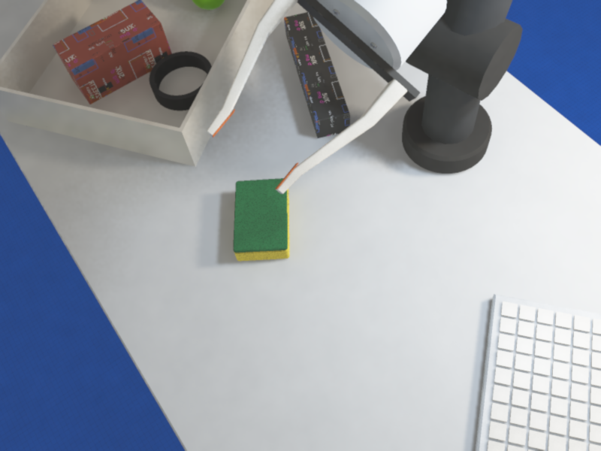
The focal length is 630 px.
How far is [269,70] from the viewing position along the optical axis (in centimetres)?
91.5

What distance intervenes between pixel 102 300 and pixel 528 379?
0.491 metres

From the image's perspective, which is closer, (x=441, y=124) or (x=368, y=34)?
(x=368, y=34)

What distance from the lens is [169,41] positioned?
3.140 ft

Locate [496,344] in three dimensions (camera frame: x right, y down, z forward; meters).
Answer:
(0.212, 0.128, 0.674)

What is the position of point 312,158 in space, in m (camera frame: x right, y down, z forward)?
(0.008, -0.047, 0.439)

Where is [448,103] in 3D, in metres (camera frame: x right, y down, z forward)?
(0.170, -0.140, 0.718)

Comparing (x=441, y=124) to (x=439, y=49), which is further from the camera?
(x=441, y=124)

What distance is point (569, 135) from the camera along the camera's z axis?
2.677 ft

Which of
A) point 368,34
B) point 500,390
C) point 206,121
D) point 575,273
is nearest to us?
point 368,34

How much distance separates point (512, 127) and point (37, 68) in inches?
27.12

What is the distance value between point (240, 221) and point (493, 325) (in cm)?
31.5

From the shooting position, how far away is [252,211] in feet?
2.507

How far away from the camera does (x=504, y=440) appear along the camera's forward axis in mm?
623

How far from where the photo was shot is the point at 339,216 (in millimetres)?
785

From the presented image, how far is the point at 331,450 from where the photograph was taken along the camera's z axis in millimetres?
648

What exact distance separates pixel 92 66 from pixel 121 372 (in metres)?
0.914

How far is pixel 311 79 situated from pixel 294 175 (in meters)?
0.444

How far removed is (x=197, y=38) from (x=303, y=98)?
0.204 m

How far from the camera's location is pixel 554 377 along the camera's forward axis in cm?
65.2

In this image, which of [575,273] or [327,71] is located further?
[327,71]

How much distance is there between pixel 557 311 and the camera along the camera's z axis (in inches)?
27.02

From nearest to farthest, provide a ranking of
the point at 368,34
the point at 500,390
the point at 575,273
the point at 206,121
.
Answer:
the point at 368,34 < the point at 500,390 < the point at 575,273 < the point at 206,121
